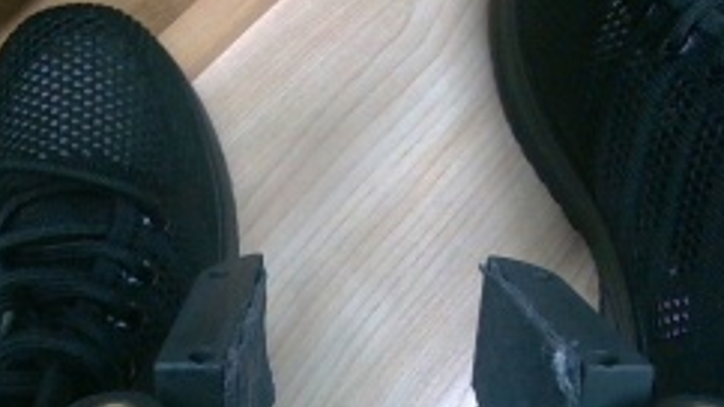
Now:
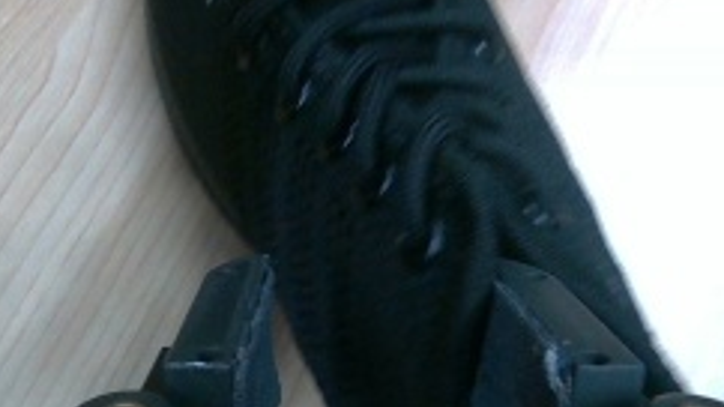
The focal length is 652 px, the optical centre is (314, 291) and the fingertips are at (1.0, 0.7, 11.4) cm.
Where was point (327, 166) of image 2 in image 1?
[706, 89]
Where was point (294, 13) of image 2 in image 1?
out of view
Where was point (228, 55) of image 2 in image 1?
[602, 20]
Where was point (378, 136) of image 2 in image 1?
out of view
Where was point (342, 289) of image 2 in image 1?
[706, 173]
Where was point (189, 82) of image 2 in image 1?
[548, 38]
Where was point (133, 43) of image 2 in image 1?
[474, 14]
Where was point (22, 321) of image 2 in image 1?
[355, 202]
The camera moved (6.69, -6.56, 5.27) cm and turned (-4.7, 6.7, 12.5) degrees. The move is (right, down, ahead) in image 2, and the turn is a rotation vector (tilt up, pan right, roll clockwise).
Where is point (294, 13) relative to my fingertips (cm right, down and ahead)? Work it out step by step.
In image 1: out of view, so can't triangulate
Depth by eye ≈ 13.8 cm
Right of the camera = (x − centre x) × depth / focal length = (294 − 314) × 13.8 / 652 = -0.4 cm
Down from the camera = (y − centre y) × depth / focal length = (13 − 291) × 13.8 / 652 = -5.9 cm
Offset = (right, down, depth) − fingertips = (-0.4, -5.9, 13.8) − (1.0, 0.7, 11.4) = (-1.4, -6.6, 2.4) cm
Between the fingers? no
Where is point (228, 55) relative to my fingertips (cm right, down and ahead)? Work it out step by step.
In image 1: (602, 20)
Lens distortion: small
Corrected for the turn = (602, 20) rotated by (4.7, -6.7, -12.5) degrees = (455, -82)
Shift in x = 455 − 228 = 227 px
Pixels from centre = 455 − 314 = 141 px
Depth = (focal length × move right − pixels from centre × move ahead) / shift = (652 × 6.69 − 141 × 5.27) / 227 = (4361.88 − 743.07) / 227 = 3618.81 / 227 = 15.9 cm
Right of the camera = (x − centre x) × depth / focal length = (228 − 314) × 15.9 / 652 = -2.1 cm
Down from the camera = (y − centre y) × depth / focal length = (55 − 291) × 15.9 / 652 = -5.8 cm
Offset = (right, down, depth) − fingertips = (-2.1, -5.8, 15.9) − (1.0, 0.7, 11.4) = (-3.1, -6.5, 4.5) cm
Between the fingers? no
